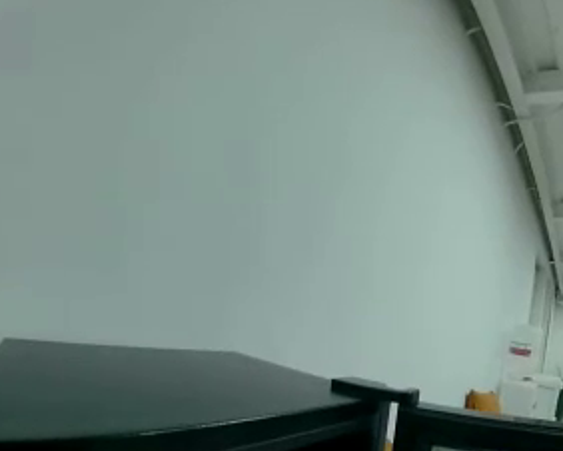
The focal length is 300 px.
Find the depth of pixel (478, 68).
1: 78 centimetres
2: 149 centimetres
3: 282 centimetres
4: 537 centimetres
-> 2
Find the depth of pixel (198, 406).
1: 9 centimetres
2: 22 centimetres
3: 14 centimetres
-> 2
Find the depth of pixel (288, 142).
1: 70 centimetres
2: 278 centimetres
3: 139 centimetres
-> 1
Find the depth of pixel (510, 130).
1: 56 centimetres
2: 189 centimetres
3: 84 centimetres
4: 126 centimetres
-> 2
